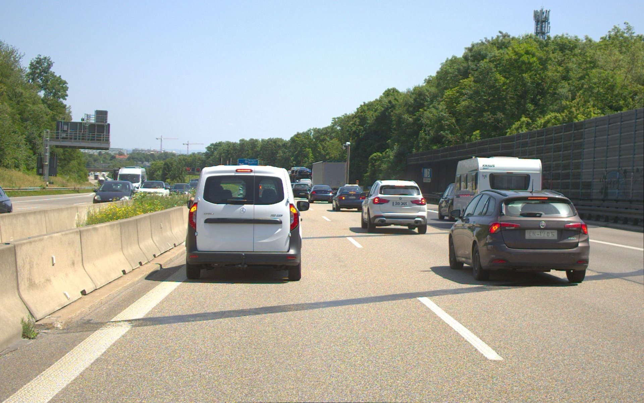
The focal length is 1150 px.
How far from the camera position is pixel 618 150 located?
5359 cm

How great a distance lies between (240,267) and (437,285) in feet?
10.2

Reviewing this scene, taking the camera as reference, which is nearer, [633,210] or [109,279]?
[109,279]

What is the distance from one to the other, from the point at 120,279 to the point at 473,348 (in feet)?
22.3

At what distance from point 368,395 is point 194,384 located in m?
1.34

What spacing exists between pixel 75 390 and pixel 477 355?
3736 millimetres

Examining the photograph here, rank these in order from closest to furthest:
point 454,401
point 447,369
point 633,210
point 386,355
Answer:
point 454,401 < point 447,369 < point 386,355 < point 633,210

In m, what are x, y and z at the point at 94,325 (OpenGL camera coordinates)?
(-2.37, -1.34, -12.07)

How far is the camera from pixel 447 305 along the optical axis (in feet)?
48.0

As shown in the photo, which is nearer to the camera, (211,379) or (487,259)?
(211,379)

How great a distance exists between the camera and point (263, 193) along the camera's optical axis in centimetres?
1679

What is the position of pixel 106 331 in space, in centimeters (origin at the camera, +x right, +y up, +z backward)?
(-214, -134, -1154)

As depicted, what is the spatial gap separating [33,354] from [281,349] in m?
2.19

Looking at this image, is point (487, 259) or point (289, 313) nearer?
point (289, 313)

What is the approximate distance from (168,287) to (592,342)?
23.4 ft

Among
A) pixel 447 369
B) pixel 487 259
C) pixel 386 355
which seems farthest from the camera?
pixel 487 259

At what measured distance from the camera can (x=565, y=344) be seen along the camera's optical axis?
11178mm

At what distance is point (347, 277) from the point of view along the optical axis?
18.8 metres

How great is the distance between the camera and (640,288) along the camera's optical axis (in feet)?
57.8

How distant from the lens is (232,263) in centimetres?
1671

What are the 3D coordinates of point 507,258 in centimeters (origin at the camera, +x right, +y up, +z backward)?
(283, -92, -1731)

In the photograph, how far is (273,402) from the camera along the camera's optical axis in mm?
7981

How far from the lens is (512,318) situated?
1336cm
